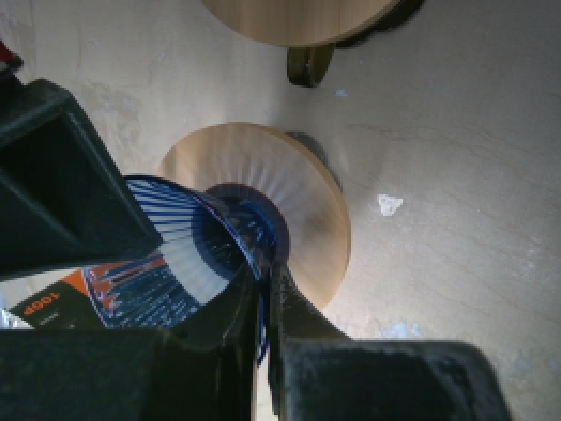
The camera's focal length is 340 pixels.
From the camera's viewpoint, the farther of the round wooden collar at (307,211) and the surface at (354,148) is the surface at (354,148).
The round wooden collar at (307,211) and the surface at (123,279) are 0.095 m apart.
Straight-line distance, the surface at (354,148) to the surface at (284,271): 0.141 m.
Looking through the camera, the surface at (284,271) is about 0.128 m away.
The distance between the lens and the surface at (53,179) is 0.099 m.
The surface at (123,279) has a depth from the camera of 0.164 m.
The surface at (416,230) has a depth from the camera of 0.244 m.
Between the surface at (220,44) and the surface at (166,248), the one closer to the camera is the surface at (166,248).
